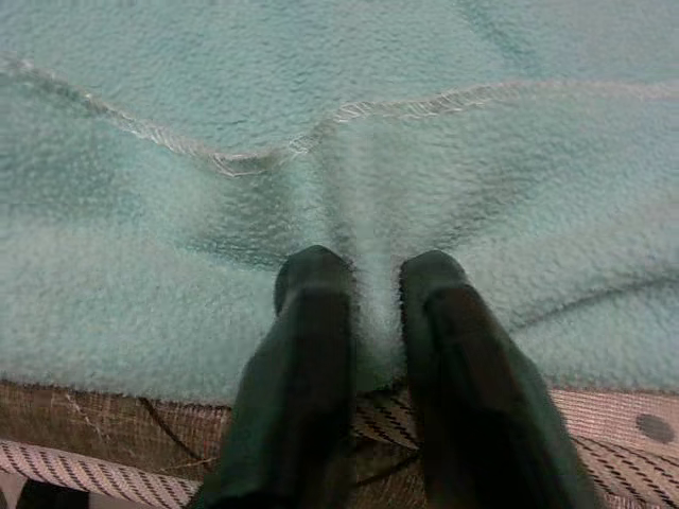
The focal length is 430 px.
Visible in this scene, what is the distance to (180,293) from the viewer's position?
88mm

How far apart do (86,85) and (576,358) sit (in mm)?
124

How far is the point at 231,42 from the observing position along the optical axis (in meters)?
0.106

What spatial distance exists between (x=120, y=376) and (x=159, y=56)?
0.246 ft

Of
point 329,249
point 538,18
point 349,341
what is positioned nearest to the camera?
point 349,341

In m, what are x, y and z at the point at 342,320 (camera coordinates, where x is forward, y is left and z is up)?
(0.070, 0.000, -0.011)

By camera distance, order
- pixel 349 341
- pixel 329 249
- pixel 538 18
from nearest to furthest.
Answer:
pixel 349 341
pixel 329 249
pixel 538 18

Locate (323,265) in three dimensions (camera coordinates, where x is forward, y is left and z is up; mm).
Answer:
(81, 3, -3)

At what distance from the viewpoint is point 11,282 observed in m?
0.082

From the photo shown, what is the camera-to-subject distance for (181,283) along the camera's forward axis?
0.089 metres

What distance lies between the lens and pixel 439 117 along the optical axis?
9.9cm

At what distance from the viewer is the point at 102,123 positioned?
0.312ft

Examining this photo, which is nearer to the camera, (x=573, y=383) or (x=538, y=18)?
(x=573, y=383)

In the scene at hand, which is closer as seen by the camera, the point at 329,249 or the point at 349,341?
the point at 349,341

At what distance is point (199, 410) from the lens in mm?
89

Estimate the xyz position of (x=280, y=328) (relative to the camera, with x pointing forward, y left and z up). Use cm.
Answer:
(7.0, 1.0, -1.2)

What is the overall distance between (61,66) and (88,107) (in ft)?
0.044

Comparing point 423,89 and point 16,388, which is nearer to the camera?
point 16,388

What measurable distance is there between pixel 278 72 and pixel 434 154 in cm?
4.3

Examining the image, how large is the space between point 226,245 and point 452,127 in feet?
0.190

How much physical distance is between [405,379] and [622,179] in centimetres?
7.0

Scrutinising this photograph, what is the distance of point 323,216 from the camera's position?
3.66 inches

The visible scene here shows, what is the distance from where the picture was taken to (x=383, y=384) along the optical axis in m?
0.087
